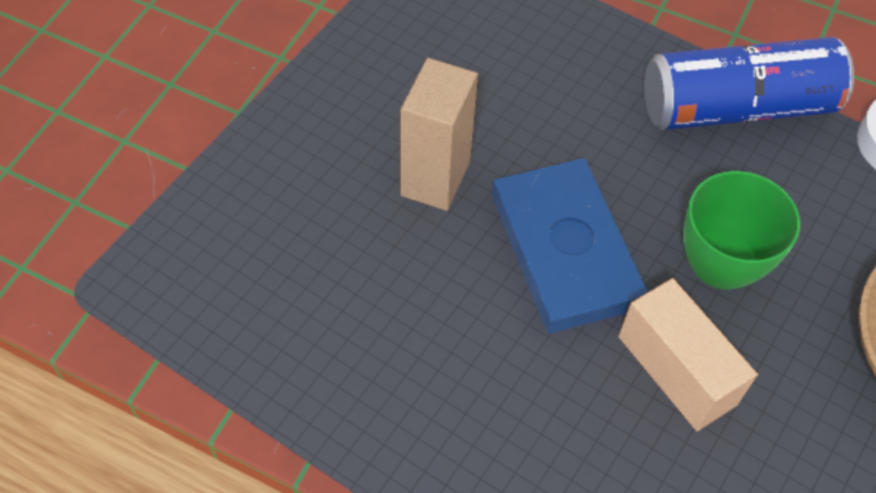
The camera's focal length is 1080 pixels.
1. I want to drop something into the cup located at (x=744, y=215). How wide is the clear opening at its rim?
0.06 m
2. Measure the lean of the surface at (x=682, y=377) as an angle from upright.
1°
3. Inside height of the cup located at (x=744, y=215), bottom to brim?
0.05 m
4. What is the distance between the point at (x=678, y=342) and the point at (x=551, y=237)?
0.12 m
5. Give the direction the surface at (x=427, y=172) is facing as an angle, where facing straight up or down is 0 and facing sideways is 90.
90°
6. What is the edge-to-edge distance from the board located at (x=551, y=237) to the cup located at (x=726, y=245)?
0.03 m
